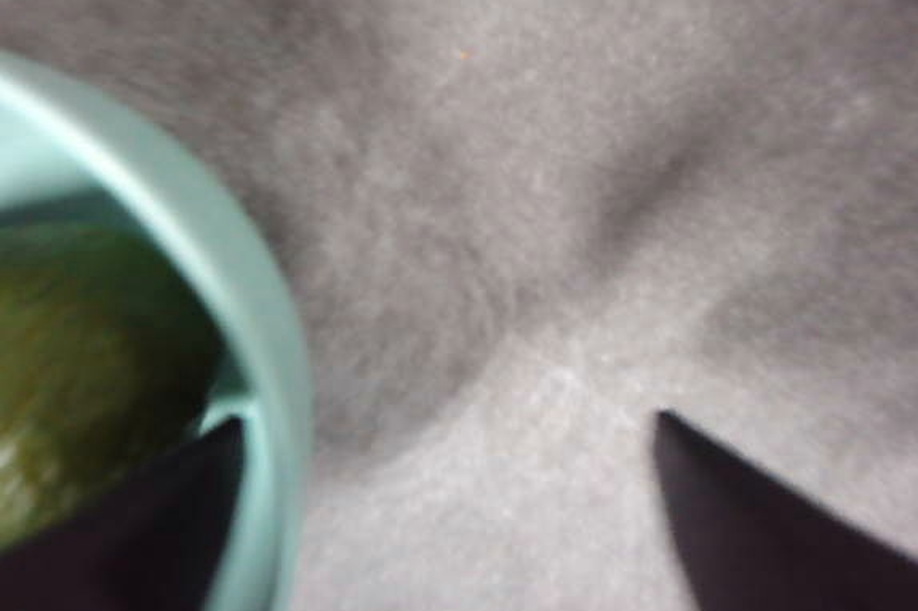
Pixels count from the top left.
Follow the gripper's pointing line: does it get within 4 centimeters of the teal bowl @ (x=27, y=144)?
Nope.
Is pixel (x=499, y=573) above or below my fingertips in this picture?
Below.
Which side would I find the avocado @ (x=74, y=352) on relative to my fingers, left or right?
Left.
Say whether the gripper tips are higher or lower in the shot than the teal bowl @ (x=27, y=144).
Lower.
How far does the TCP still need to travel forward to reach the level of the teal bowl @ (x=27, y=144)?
0.020 meters.
